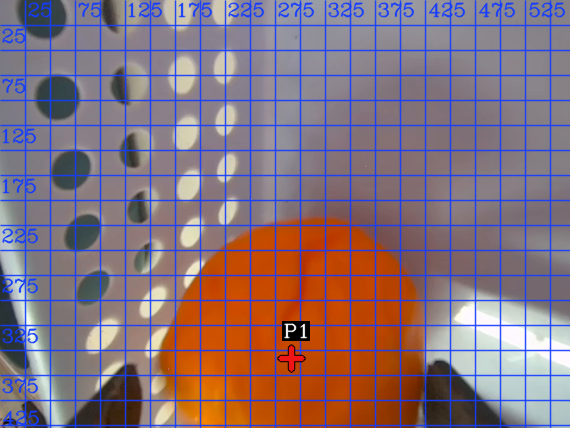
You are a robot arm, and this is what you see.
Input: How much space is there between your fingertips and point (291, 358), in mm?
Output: 23 millimetres
